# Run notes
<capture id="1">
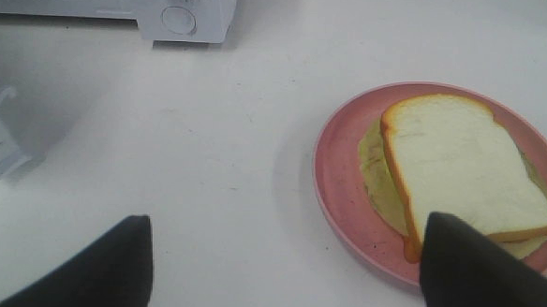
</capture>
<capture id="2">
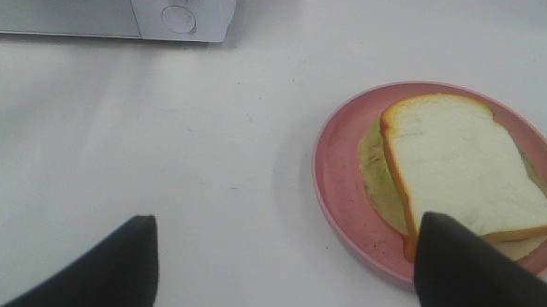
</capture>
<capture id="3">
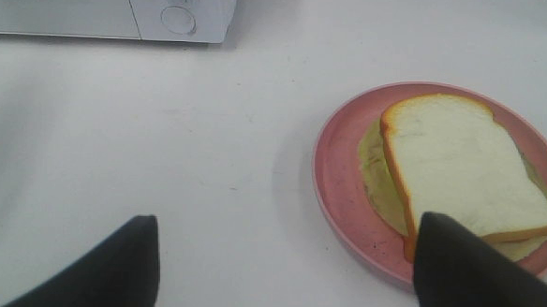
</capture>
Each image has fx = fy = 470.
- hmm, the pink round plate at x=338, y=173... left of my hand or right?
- Right.
